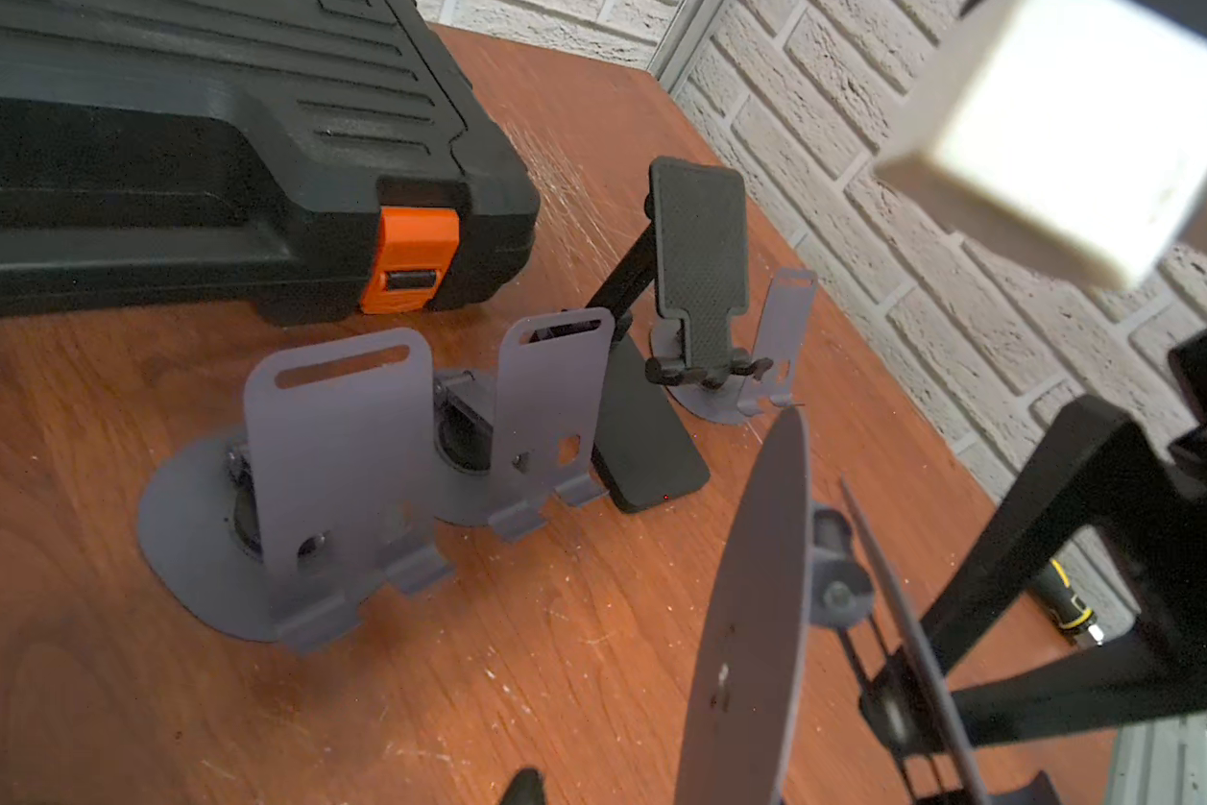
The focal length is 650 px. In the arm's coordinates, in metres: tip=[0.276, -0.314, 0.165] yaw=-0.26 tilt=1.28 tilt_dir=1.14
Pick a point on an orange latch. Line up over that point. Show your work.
Orange latch: pixel (414, 257)
Where the gripper would land: (643, 783)
Offset right in the image ≈ -0.059 m
Offset up in the image ≈ 0.214 m
Image right, in the arm's axes = (cos(yaw), sin(yaw)) = (cos(-0.26), sin(-0.26)) = (0.966, -0.257)
Image up, in the arm's axes = (-sin(yaw), cos(yaw)) = (0.257, 0.966)
Move = offset right · image right + offset up · image up = -0.059 · (0.966, -0.257) + 0.214 · (0.257, 0.966) = (-0.002, 0.222) m
New position = tip + move = (0.276, -0.314) + (-0.002, 0.222) = (0.274, -0.092) m
Length of the move = √((-0.002)² + 0.222²) = 0.222 m
Lined up before the move (within 0.02 m)? 0.222 ≥ 0.02, so no
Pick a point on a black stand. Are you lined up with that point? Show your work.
Black stand: pixel (684, 270)
Where the gripper would land: (643, 783)
Offset right in the image ≈ 0.051 m
Offset up in the image ≈ 0.222 m
Image right, in the arm's axes = (cos(yaw), sin(yaw)) = (cos(-0.26), sin(-0.26)) = (0.966, -0.257)
Image up, in the arm's axes = (-sin(yaw), cos(yaw)) = (0.257, 0.966)
Move = offset right · image right + offset up · image up = 0.051 · (0.966, -0.257) + 0.222 · (0.257, 0.966) = (0.106, 0.201) m
New position = tip + move = (0.276, -0.314) + (0.106, 0.201) = (0.382, -0.113) m
Length of the move = √(0.106² + 0.201²) = 0.227 m
Lined up (within 0.02 m)? 0.227 ≥ 0.02, so no
